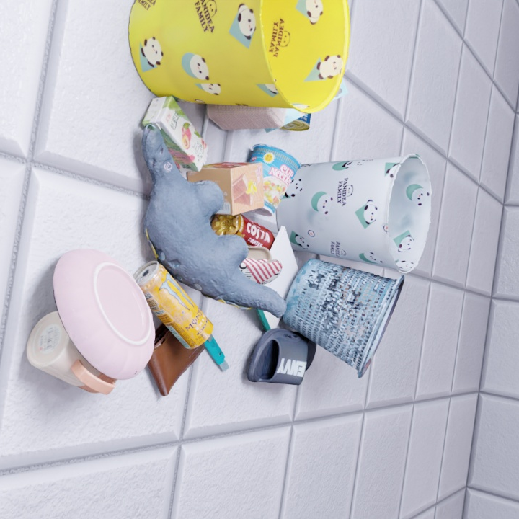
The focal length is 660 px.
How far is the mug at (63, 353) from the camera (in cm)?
87.4
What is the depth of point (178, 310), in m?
0.998
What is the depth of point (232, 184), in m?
1.074
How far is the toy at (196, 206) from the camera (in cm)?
101.9
